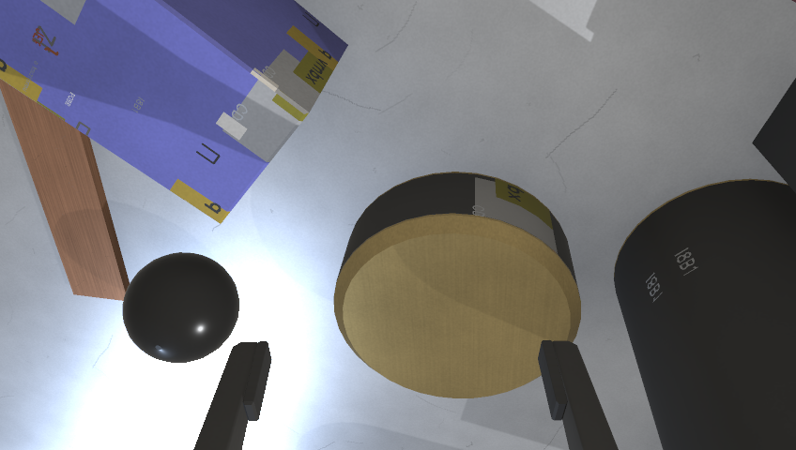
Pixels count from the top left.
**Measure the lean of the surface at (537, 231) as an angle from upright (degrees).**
0

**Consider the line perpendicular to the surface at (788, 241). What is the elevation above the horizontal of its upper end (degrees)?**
0

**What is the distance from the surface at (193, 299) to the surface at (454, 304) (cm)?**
9.4

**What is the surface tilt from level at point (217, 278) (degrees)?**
83

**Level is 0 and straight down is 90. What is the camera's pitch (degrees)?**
55

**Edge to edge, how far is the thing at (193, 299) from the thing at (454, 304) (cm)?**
4.3

